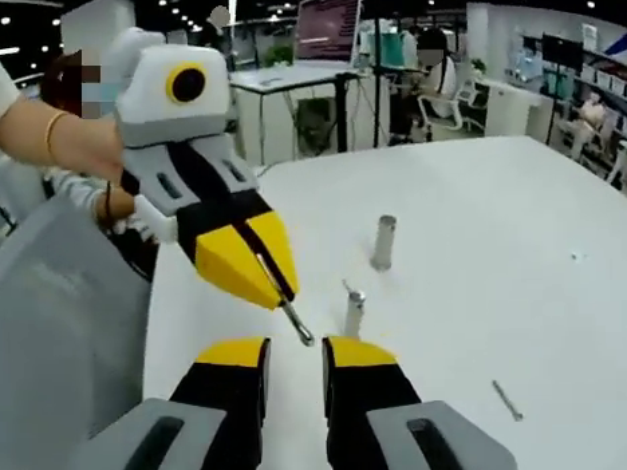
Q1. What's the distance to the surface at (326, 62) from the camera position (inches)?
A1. 26.4 in

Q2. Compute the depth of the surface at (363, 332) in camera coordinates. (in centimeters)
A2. 26.0 cm

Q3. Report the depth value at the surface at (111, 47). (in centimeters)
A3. 11.9 cm

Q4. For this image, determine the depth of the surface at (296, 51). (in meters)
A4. 0.794 m

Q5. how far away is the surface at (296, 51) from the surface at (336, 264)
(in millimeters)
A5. 787 mm

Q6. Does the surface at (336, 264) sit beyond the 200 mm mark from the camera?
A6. Yes

